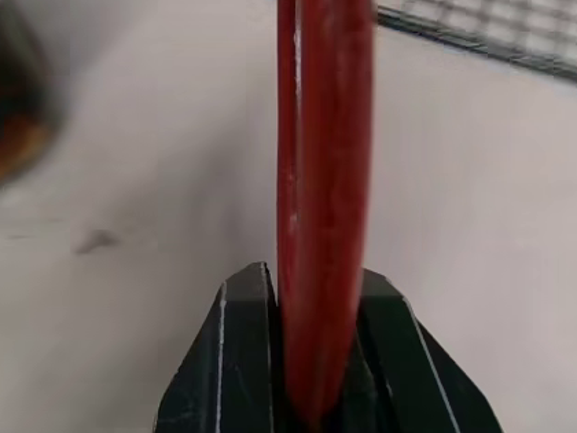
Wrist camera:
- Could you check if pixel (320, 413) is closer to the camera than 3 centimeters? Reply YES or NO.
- NO
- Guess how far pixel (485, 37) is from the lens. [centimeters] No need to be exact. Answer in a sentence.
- Pixel (485, 37) is at a depth of 20 centimeters.
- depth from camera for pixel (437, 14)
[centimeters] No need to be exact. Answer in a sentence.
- Pixel (437, 14) lies at roughly 20 centimeters from the camera.
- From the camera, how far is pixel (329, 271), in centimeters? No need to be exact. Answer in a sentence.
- Pixel (329, 271) lies at roughly 5 centimeters from the camera.
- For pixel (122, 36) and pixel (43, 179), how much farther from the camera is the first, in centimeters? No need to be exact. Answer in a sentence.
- Along the optical axis, pixel (122, 36) is offset behind pixel (43, 179) by 3 centimeters.
